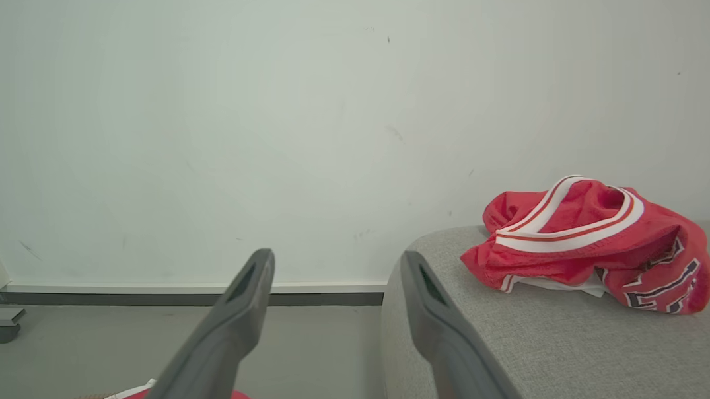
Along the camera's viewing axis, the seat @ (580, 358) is 24.2 cm out.
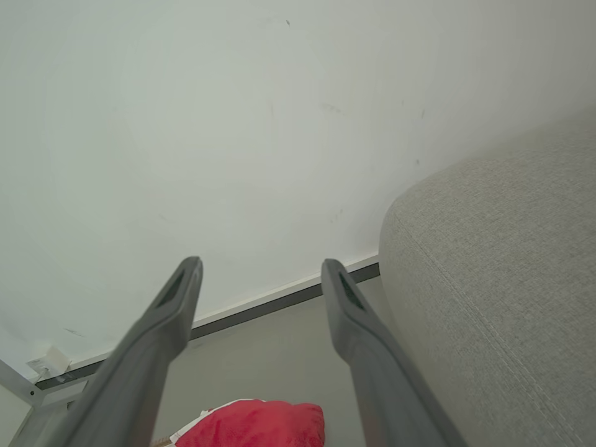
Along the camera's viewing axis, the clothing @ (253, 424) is 40.6 cm out.
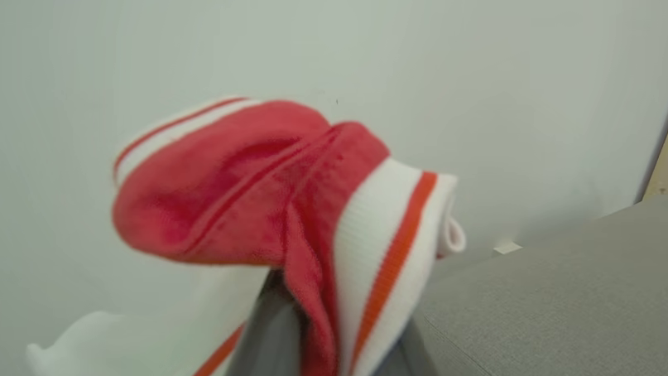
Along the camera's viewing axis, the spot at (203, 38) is 54.3 cm out.
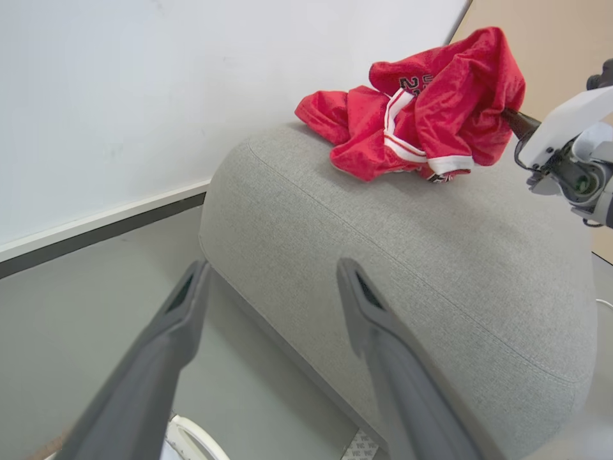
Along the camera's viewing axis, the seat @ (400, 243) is 38.7 cm out.
